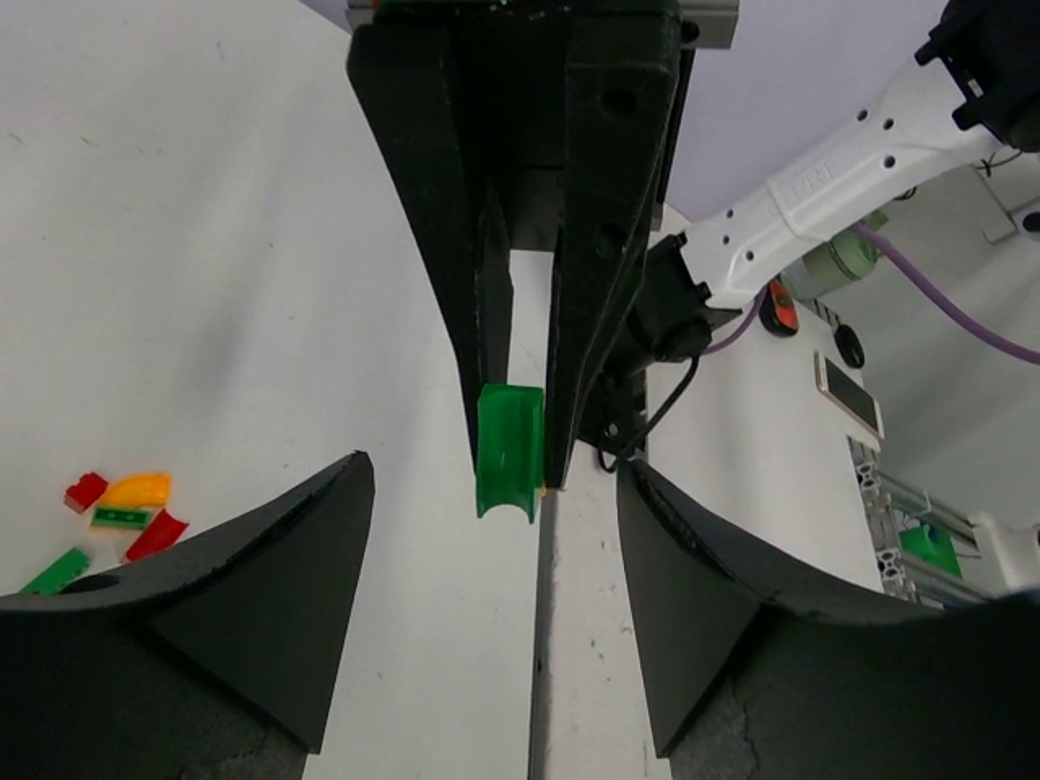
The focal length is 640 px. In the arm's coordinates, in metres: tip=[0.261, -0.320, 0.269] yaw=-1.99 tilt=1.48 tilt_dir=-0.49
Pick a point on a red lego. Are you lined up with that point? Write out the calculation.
Red lego: pixel (82, 496)
Going straight down, the gripper lands at: (231, 647)
Offset right in the image ~ -0.088 m
Offset up in the image ~ 0.056 m
Image right, in the arm's axes = (cos(yaw), sin(yaw)) = (cos(-1.99), sin(-1.99)) = (-0.407, -0.913)
Image up, in the arm's axes = (-sin(yaw), cos(yaw)) = (0.913, -0.407)
Move = offset right * image right + offset up * image up = -0.088 * (-0.407, -0.913) + 0.056 * (0.913, -0.407) = (0.087, 0.058) m
New position = tip + move = (0.261, -0.320) + (0.087, 0.058) = (0.348, -0.262) m
Distance to move = sqrt(0.087**2 + 0.058**2) = 0.105 m
Lined up (within 0.02 m)? 0.105 >= 0.02, so no
